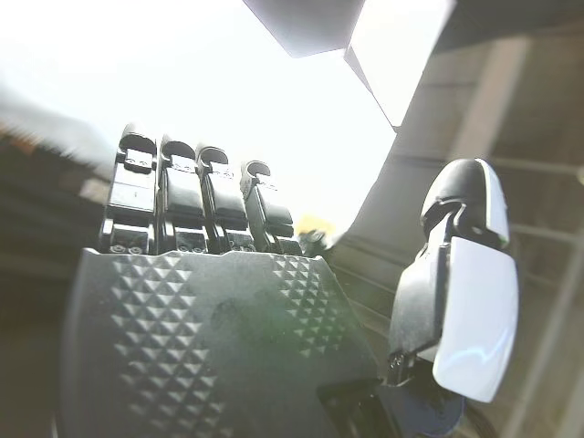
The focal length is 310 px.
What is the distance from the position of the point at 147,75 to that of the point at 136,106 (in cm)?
4.4

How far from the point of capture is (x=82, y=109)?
0.39m

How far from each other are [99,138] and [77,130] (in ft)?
0.09

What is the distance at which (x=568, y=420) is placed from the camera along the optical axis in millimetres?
1638

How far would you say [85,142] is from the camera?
15.86 inches

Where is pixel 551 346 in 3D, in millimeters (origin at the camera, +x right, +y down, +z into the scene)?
(1404, 592, 1657)

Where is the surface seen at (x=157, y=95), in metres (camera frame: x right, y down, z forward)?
(-0.204, -0.206, 0.426)

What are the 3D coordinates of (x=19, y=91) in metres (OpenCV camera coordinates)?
(-0.324, -0.171, 0.334)

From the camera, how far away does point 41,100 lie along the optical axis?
353 millimetres

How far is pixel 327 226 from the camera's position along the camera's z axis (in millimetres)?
491

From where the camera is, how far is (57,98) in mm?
362

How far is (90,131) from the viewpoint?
40.2 centimetres

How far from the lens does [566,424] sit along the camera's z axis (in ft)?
5.37

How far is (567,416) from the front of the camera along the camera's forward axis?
64.80 inches
